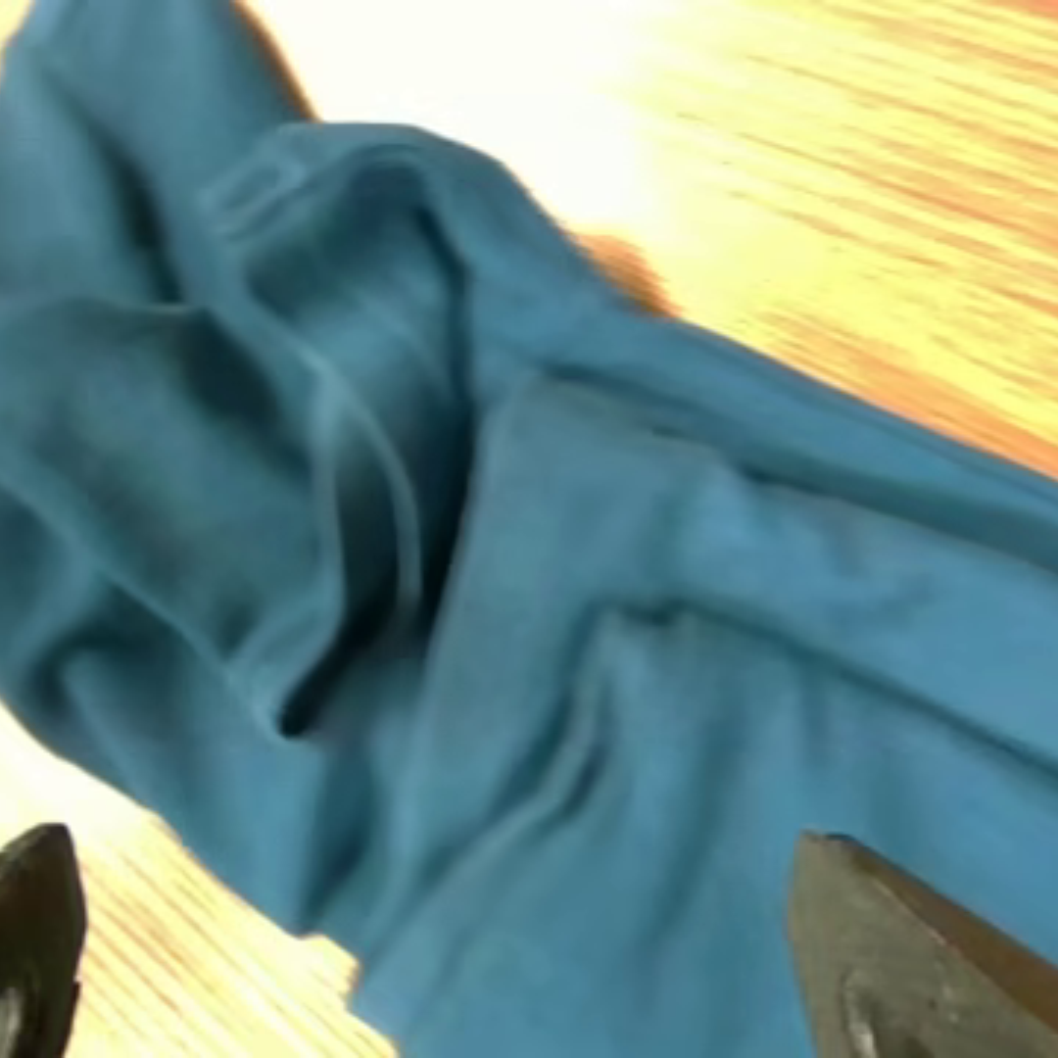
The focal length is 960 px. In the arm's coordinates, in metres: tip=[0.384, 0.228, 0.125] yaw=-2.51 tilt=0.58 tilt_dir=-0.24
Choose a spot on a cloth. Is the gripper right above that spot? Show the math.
Cloth: at (506, 603)
Where the gripper would land: (659, 708)
Error right in the image ≈ -0.031 m
Error up in the image ≈ 0.020 m
Image right, in the arm's axes = (cos(yaw), sin(yaw)) = (cos(-2.51), sin(-2.51)) = (-0.807, -0.590)
Image up, in the arm's axes = (-sin(yaw), cos(yaw)) = (0.590, -0.807)
Move = error right × image right + error up × image up = -0.031 × (-0.807, -0.590) + 0.020 × (0.590, -0.807) = (0.037, 0.002) m
Target = tip + move = (0.384, 0.228) + (0.037, 0.002) = (0.421, 0.230) m
Length of the move = √(0.037² + 0.002²) = 0.037 m
Lined up (within 0.02 m)? 0.037 ≥ 0.02, so no
